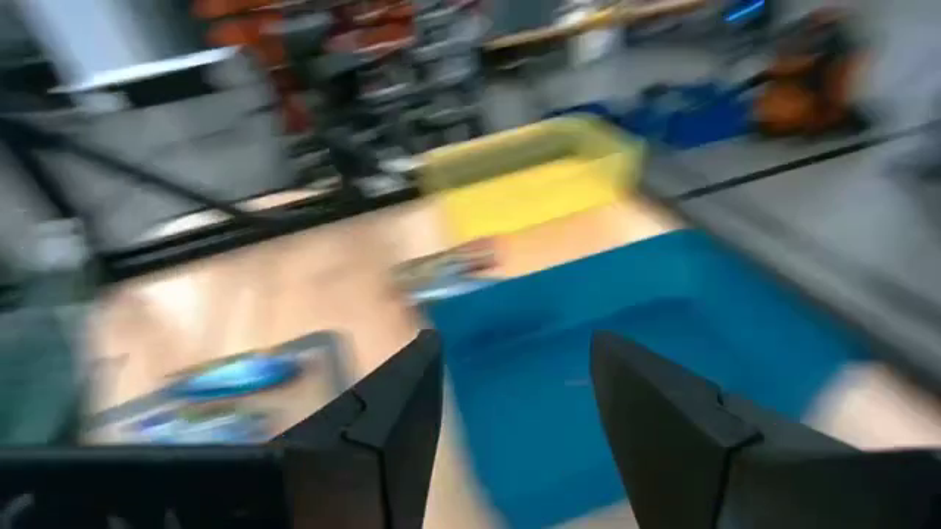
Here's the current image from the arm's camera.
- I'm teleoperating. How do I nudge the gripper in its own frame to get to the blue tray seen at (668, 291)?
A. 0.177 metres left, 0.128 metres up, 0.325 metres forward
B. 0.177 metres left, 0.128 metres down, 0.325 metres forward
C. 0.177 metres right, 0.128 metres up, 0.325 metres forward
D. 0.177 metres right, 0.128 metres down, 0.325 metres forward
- D.
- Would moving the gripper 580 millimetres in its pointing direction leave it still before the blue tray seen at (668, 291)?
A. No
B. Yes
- A.
